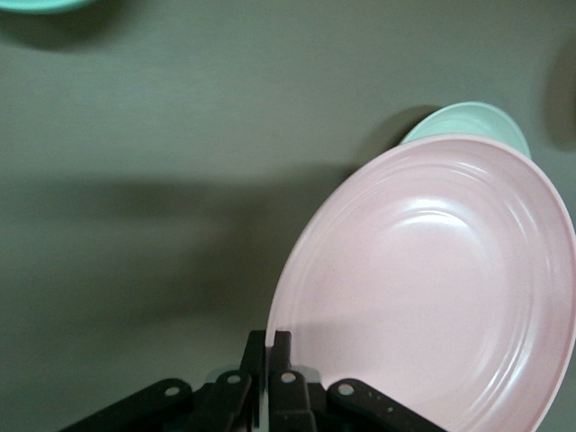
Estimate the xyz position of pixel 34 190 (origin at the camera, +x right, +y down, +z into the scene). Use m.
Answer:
(-0.174, -0.020, 0.234)

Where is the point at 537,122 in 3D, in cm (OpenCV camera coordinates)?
(27.7, -10.9, 38.7)

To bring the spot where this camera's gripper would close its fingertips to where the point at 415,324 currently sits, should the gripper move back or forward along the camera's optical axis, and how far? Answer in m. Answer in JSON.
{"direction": "forward", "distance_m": 0.032}

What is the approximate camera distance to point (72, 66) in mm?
226

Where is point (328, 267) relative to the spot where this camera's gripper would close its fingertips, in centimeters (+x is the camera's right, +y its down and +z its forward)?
(2.9, -3.9, 0.9)

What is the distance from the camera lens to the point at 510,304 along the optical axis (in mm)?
213

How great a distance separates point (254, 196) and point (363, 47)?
157 millimetres

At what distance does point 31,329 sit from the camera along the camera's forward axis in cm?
25.3

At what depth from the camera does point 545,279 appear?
0.690 ft

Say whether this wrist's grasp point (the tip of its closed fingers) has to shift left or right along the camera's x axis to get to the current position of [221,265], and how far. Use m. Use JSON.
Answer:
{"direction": "left", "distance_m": 0.048}

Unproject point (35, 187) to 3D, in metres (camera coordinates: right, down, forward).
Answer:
(-0.173, -0.022, 0.234)

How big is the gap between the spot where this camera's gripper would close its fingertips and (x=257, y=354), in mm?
26

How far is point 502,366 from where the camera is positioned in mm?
214

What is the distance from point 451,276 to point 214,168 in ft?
0.605

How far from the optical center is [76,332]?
264 millimetres

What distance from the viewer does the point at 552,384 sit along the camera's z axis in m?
0.210

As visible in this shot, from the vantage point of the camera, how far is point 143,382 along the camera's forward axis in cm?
29.2

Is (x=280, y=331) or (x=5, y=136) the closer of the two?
(x=280, y=331)

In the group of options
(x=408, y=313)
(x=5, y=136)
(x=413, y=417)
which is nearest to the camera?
(x=413, y=417)

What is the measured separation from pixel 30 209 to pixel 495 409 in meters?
0.327

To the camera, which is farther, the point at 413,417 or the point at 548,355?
the point at 548,355

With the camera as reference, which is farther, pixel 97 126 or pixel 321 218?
pixel 97 126

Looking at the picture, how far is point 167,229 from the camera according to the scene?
27.1 centimetres

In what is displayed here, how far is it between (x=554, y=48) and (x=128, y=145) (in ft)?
1.438

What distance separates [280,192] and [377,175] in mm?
140

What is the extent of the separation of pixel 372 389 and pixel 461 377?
13.1 centimetres

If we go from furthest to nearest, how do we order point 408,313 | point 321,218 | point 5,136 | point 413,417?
point 5,136
point 408,313
point 321,218
point 413,417
